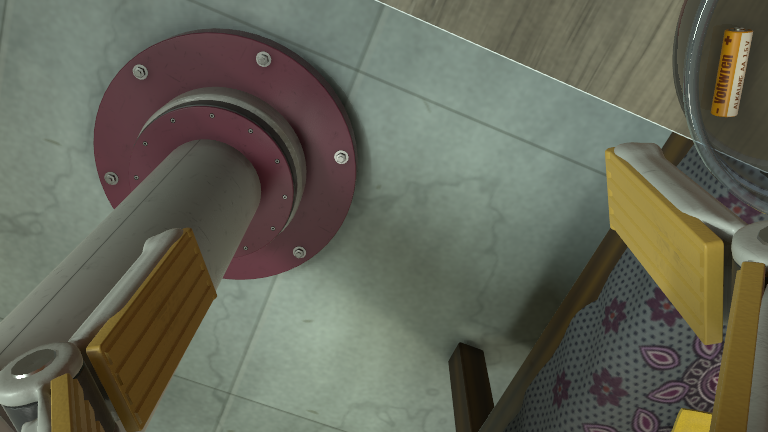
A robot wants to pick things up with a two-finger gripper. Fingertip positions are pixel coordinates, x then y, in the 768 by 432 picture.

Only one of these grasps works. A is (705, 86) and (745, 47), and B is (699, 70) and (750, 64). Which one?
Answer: B

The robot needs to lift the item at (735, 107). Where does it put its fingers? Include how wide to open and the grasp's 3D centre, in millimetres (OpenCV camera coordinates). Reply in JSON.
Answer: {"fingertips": [[694, 71], [754, 68]], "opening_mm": 35, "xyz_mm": [203, -87, 367]}

